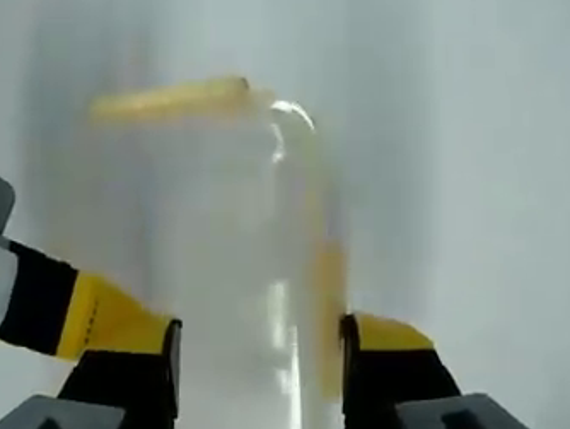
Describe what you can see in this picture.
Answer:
A gripper with yellow and black fingers reaches in from the bottom of a blurry view. Between and beyond the fingers there is something clear and shiny with bright reflections, along with two yellowish strips, one near the top and one by the right finger. The background is pale and mostly plain.
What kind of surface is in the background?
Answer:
A plain, pale grey-white surface
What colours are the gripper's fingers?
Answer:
The gripper's fingers are yellow and black.
How far does the white worktop at <476, 0> lie from the point of view of this shot? Answer in centimeters. Roughly is fine.
Answer:
17 centimetres
How far off is the surface at <156, 17> from the white worktop at <476, 0>? Answer in centimeters. Roughly is fine.
Answer:
20 centimetres
